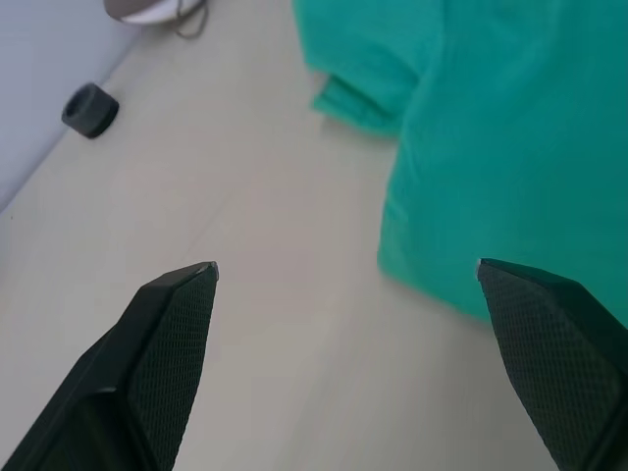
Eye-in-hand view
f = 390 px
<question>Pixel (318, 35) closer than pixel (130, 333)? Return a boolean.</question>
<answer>False</answer>
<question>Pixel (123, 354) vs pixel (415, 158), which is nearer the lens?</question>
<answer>Pixel (123, 354) is in front.</answer>
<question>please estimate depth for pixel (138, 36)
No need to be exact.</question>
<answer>56 centimeters.</answer>
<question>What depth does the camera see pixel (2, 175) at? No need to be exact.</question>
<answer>I'd say 53 centimeters.</answer>
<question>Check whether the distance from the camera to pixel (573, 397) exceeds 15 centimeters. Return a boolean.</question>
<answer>False</answer>
